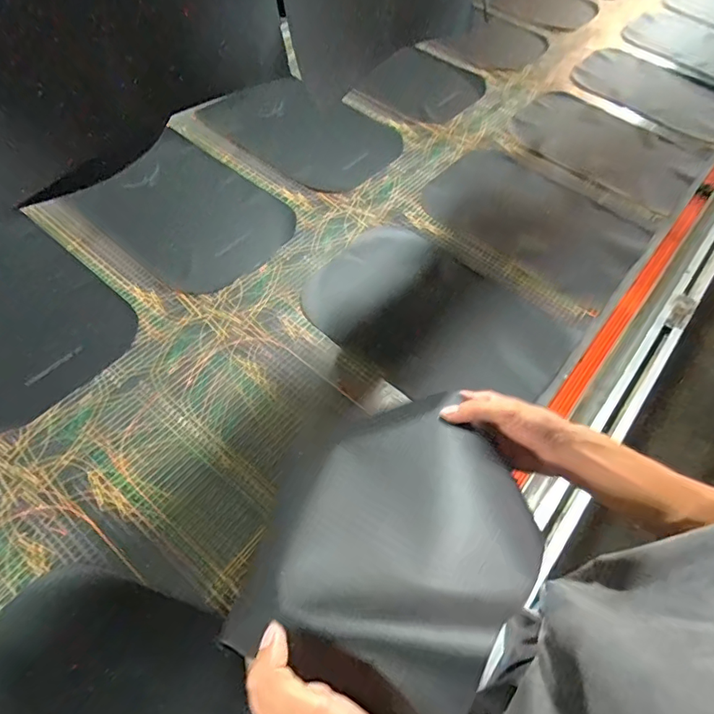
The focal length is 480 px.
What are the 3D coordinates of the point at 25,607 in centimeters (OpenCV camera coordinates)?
(-41.6, 31.5, 60.9)

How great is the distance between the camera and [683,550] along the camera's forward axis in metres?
0.362

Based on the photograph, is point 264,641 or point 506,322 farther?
point 506,322

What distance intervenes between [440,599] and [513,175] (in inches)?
43.13

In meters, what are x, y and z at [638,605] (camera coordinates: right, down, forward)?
(0.221, 0.195, 0.381)

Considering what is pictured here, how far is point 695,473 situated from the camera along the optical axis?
6.831ft

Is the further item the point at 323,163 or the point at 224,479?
the point at 323,163

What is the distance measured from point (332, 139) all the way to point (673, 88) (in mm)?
1268

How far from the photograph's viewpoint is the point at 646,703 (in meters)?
0.288

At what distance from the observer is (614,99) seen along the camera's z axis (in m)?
1.429

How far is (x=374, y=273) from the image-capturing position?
1015 millimetres

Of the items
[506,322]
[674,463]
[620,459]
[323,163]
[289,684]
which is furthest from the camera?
[674,463]

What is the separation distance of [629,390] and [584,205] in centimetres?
50.1

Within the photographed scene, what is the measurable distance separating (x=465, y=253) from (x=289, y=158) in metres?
0.477

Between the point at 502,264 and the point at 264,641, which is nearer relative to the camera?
the point at 264,641

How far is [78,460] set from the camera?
724 mm

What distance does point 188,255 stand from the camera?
96.2 cm

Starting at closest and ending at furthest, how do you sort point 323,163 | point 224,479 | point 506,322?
point 224,479 < point 506,322 < point 323,163

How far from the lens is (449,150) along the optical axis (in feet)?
4.013

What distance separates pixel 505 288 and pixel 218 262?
58.1cm

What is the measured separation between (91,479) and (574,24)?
218.6cm

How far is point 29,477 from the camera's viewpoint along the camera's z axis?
0.707 m

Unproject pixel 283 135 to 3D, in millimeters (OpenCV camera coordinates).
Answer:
(-171, -513, 1121)
